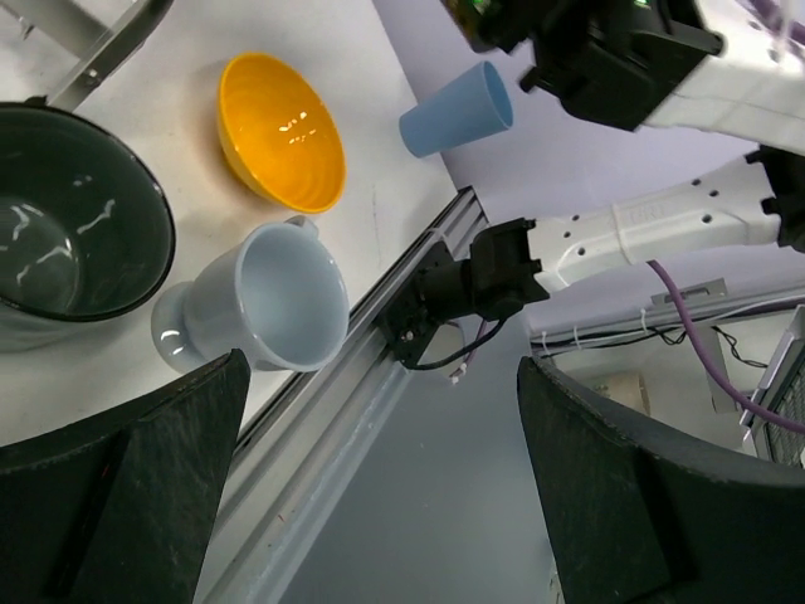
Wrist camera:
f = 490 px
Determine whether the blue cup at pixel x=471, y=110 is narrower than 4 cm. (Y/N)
N
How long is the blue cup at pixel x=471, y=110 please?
Approximately 14.3 cm
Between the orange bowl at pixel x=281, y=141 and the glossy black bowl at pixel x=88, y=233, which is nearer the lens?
The glossy black bowl
